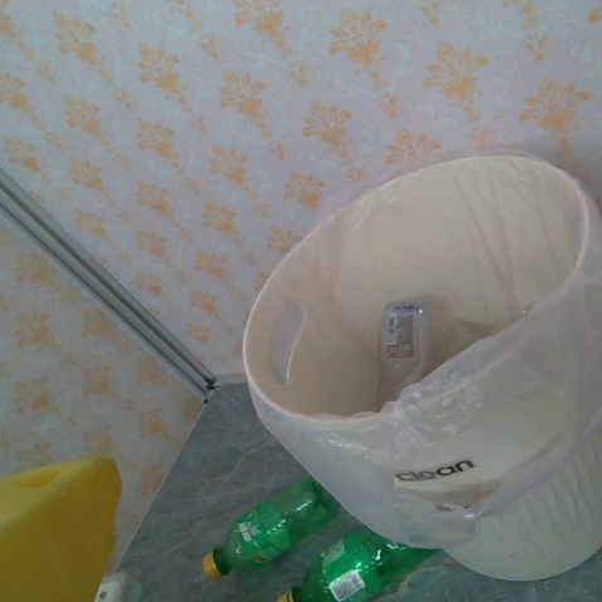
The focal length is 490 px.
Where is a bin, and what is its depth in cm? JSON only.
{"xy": [492, 460], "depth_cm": 28.1}
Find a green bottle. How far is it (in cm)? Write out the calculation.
Location: (264, 533)
Endpoints: (252, 510), (281, 554)
Size in pixels = √((281 - 252)² + (554 - 510)²) = 53 px
True size ≈ 5.8 cm
Depth = focal length · true size / size in pixels = 490 · 5.8 / 53 = 53.6 cm
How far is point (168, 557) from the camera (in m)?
0.655
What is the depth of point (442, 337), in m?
0.534
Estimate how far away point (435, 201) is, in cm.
45.2
